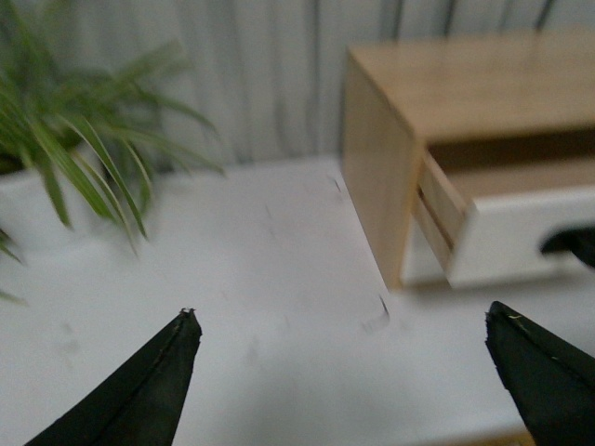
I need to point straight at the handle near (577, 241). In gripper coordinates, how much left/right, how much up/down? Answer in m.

0.193 m to the right, 0.070 m down.

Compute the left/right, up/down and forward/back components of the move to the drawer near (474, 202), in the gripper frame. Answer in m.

0.111 m to the right, 0.040 m down, 0.147 m forward.

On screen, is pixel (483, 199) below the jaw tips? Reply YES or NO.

NO.

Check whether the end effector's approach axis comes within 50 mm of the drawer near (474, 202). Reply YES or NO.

NO.

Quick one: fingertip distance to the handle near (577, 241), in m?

About 0.252 m.

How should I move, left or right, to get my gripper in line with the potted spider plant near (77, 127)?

Left.

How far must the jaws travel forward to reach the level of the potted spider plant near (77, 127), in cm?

About 33.5 cm.

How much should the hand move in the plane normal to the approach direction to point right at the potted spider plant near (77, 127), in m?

0.254 m to the left, 0.039 m down.

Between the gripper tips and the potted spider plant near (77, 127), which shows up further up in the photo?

The potted spider plant near (77, 127).

